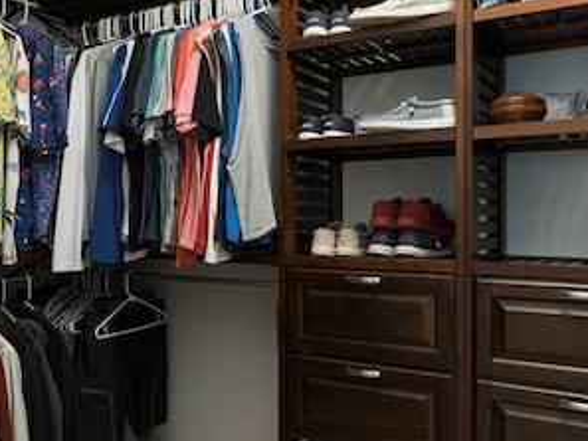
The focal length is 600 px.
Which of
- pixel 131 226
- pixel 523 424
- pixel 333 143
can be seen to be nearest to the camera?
pixel 523 424

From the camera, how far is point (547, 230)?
1876 millimetres

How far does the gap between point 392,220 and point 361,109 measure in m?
0.60

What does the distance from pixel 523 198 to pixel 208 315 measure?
4.57ft

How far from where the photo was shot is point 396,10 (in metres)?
1.71

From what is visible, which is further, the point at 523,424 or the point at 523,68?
the point at 523,68

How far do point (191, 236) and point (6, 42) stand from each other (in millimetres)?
934

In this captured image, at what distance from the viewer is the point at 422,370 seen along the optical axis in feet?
5.37

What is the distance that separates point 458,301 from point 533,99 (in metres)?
0.58

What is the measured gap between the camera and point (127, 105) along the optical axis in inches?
81.3

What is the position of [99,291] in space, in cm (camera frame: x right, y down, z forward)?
(-85, 31, 264)

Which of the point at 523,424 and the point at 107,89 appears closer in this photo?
the point at 523,424

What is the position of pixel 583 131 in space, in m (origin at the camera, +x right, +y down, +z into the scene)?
(0.71, -0.22, 1.47)

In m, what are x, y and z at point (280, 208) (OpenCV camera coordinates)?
(-0.04, -0.04, 1.91)

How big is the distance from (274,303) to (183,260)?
0.54 metres

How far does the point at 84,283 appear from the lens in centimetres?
267

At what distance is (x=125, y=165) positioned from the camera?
2193mm

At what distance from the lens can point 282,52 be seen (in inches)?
75.5

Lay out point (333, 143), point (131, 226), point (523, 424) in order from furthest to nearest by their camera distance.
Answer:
point (131, 226), point (333, 143), point (523, 424)

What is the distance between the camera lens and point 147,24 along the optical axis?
7.71 ft

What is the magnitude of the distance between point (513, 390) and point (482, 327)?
174 millimetres

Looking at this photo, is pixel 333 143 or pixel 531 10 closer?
pixel 531 10

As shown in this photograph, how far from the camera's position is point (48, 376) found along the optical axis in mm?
2046
